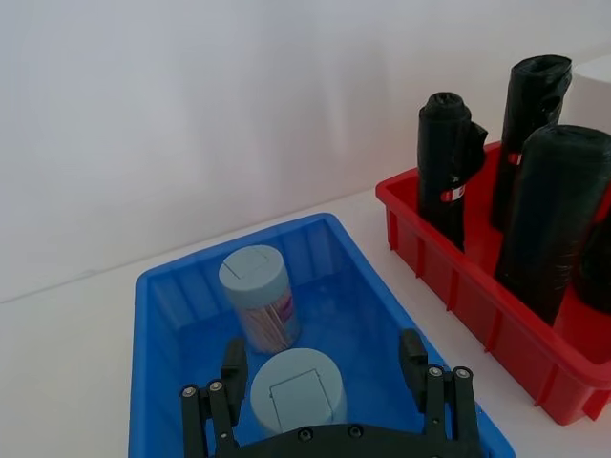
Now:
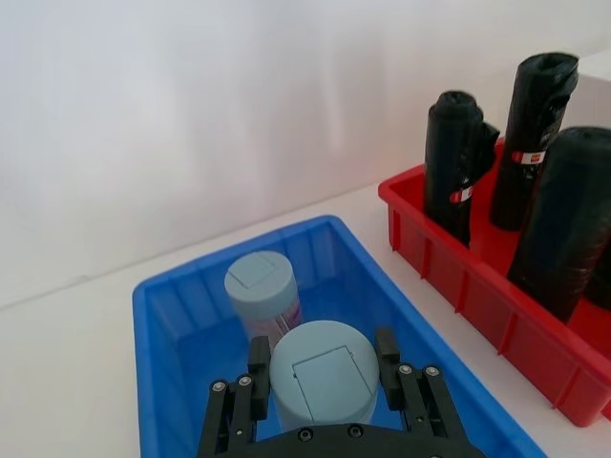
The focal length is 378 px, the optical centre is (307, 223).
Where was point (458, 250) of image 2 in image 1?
[448, 249]
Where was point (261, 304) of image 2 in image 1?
[250, 294]
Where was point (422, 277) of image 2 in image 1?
[417, 276]
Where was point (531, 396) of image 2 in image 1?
[515, 393]
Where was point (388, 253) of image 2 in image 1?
[386, 252]
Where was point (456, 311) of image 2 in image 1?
[448, 309]
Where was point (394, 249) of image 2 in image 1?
[392, 248]
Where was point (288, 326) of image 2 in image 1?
[279, 317]
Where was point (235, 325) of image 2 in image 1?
[233, 317]
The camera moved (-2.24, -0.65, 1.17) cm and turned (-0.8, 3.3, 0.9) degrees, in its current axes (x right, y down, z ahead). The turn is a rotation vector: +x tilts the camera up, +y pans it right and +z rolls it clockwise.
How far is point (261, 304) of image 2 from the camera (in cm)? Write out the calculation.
Same point in image 1: (250, 294)
Lens distortion: small
Corrected for the turn = (250, 294) rotated by (0.8, -3.3, -0.9) degrees = (229, 290)
Shift in x = 229 − 261 = -32 px
Pixels from centre = 229 − 307 = -78 px
Depth = (focal length × move right − pixels from centre × move ahead) / shift = (378 × (-2.24) − (-78) × 1.17) / (-32) = (-846.72 − (-91.26)) / (-32) = -755.46 / (-32) = 23.6 cm
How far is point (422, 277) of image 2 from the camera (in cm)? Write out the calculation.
Same point in image 1: (417, 276)
Lens distortion: small
Corrected for the turn = (417, 276) rotated by (0.8, -3.3, -0.9) degrees = (394, 268)
Shift in x = 394 − 422 = -28 px
Pixels from centre = 394 − 307 = 87 px
Depth = (focal length × move right − pixels from centre × move ahead) / shift = (378 × (-2.24) − 87 × 1.17) / (-28) = (-846.72 − 101.79) / (-28) = -948.51 / (-28) = 33.9 cm
